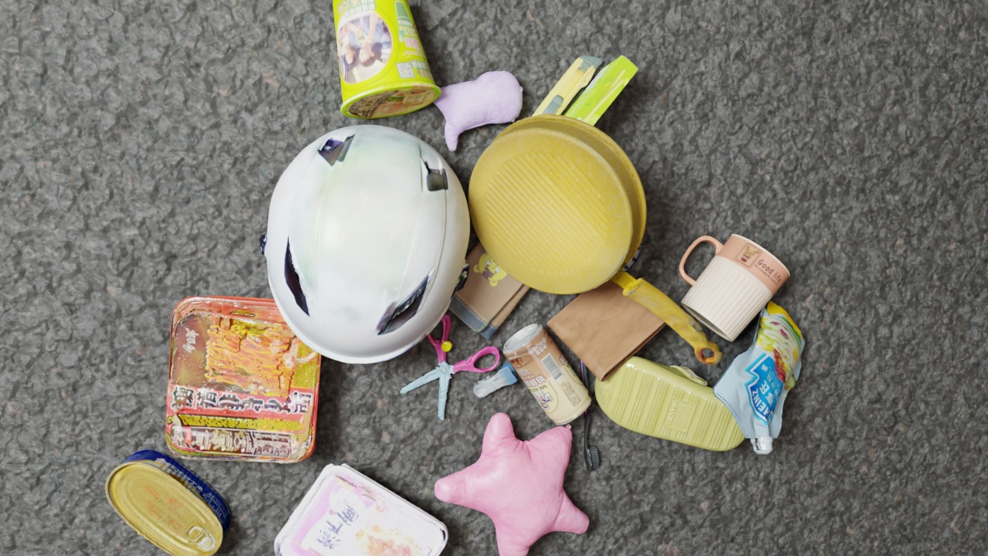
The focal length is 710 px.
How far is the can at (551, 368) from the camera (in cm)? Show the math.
Edge pixels: (517, 331), (578, 417)
Physical size ≈ 12.8 cm
Apparent size = √((578 − 517)² + (417 − 331)²) = 105 px
Distance from the camera = focal length × physical size ÷ apparent size = 710 × 12.8 ÷ 105 = 86.6 cm
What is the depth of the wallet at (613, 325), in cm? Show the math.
Edge pixels: (580, 360), (641, 304)
Physical size ≈ 9.9 cm
Apparent size = √((641 − 580)² + (360 − 304)²) = 83 px
Distance from the camera = focal length × physical size ÷ apparent size = 710 × 9.9 ÷ 83 = 84.7 cm
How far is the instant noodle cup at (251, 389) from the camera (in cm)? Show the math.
Edge pixels: (240, 296), (240, 461)
Physical size ≈ 18.7 cm
Apparent size = 461 − 296 = 165 px
Distance from the camera = focal length × physical size ÷ apparent size = 710 × 18.7 ÷ 165 = 80.5 cm
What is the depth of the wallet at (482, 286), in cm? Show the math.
Edge pixels: (466, 256), (519, 301)
Physical size ≈ 8.4 cm
Apparent size = √((519 − 466)² + (301 − 256)²) = 70 px
Distance from the camera = focal length × physical size ÷ apparent size = 710 × 8.4 ÷ 70 = 85.2 cm
